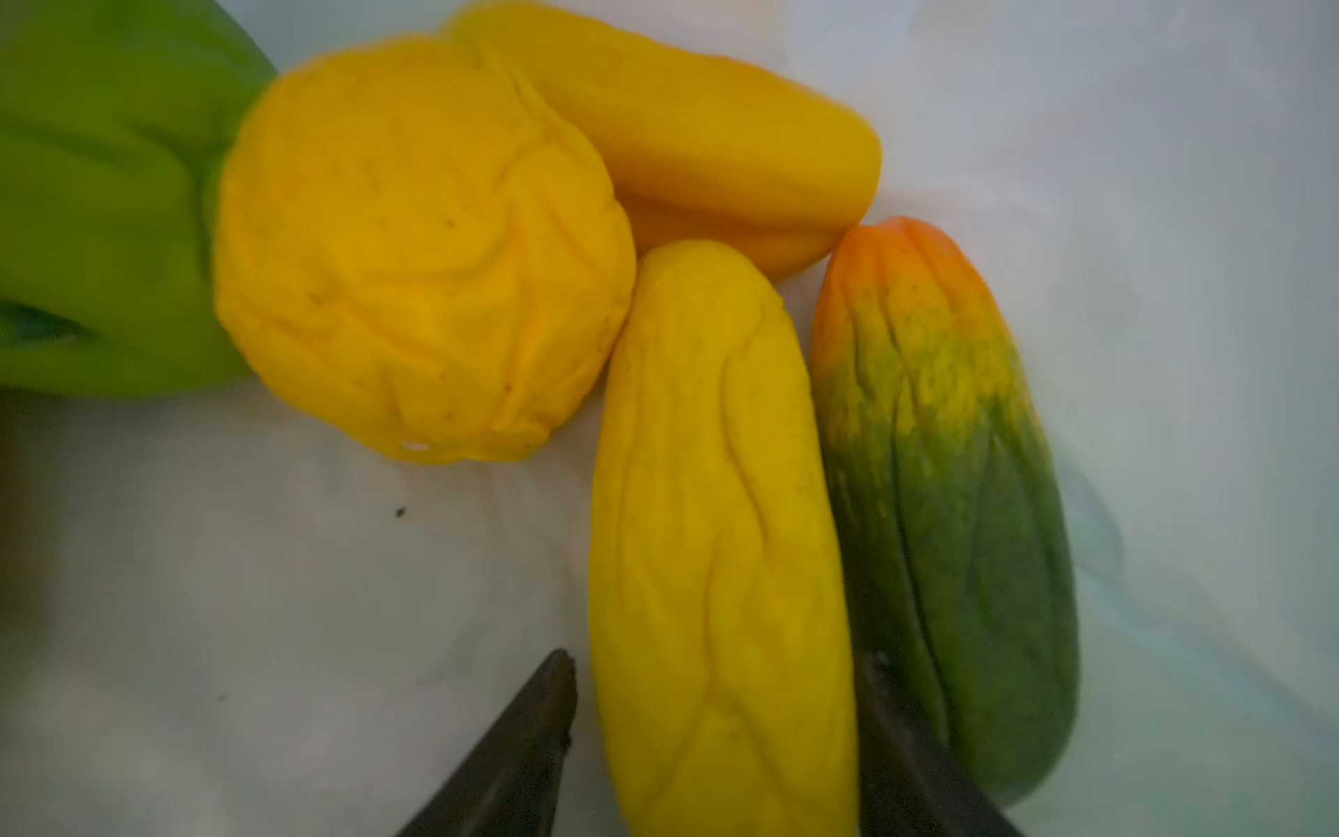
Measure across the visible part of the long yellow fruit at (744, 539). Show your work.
Physical span ≈ 4.1 cm
Edge pixels: (590, 549), (836, 534)
Span in the image = sqrt((836 - 590)^2 + (549 - 534)^2) = 246 px
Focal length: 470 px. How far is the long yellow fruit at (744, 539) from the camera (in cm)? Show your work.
Depth = focal length * physical span / span in the image = 470 * 4.1 / 246 = 7.8 cm
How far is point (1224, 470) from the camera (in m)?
0.154
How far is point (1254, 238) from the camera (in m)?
0.207
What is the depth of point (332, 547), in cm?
10.4
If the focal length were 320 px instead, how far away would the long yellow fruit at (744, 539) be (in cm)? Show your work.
Depth = focal length * physical span / span in the image = 320 * 4.1 / 246 = 5.3 cm
